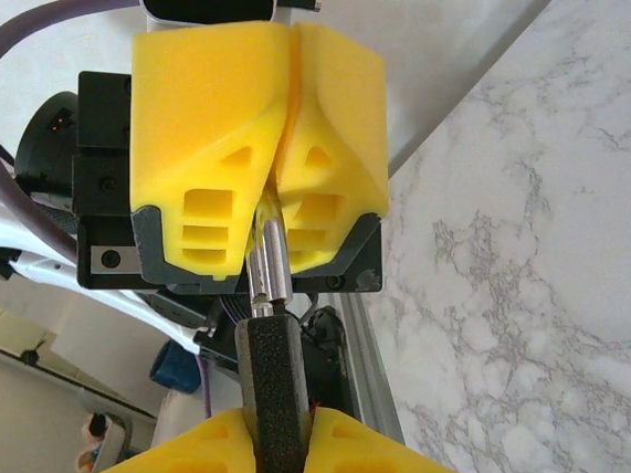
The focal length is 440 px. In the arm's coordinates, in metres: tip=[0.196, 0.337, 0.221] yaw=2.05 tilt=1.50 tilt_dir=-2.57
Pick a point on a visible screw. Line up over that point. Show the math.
Visible screw: pixel (112, 256)
Going straight down, the gripper lands: below the picture
Error right in the picture ≈ -0.026 m
Error up in the picture ≈ 0.062 m
Picture right, in the arm's axes = (cos(yaw), sin(yaw)) = (cos(2.05), sin(2.05)) = (-0.461, 0.887)
Picture up, in the arm's axes = (-sin(yaw), cos(yaw)) = (-0.887, -0.461)
Move = error right · picture right + error up · picture up = -0.026 · (-0.461, 0.887) + 0.062 · (-0.887, -0.461) = (-0.043, -0.052) m
Goal = tip + move = (0.196, 0.337) + (-0.043, -0.052) = (0.153, 0.285) m
Length of the move = √((-0.043)² + (-0.052)²) = 0.067 m
Lined up to begin with (within 0.02 m)? 0.067 ≥ 0.02, so no
